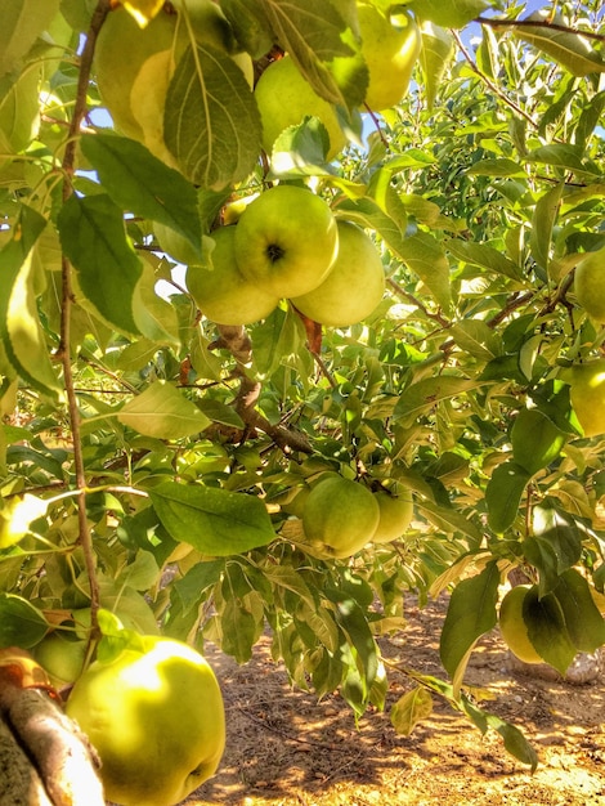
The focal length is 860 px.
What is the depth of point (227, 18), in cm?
48.6
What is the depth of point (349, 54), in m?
0.439
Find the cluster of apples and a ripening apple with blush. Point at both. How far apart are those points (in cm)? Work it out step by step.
Cluster of apples: at (288, 264), depth ≈ 55.4 cm
Ripening apple with blush: at (286, 241), depth ≈ 54.0 cm
Difference in the image plane ≈ 1.2 cm
Depth difference = 55.4 − 54.0 = 1.4 cm
Distance = √(difference in the image plane² + depth difference²) = √(1.2² + 1.4²) = 1.8 cm
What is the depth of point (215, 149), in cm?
48.4
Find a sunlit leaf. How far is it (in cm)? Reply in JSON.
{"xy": [211, 120], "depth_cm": 47.4}
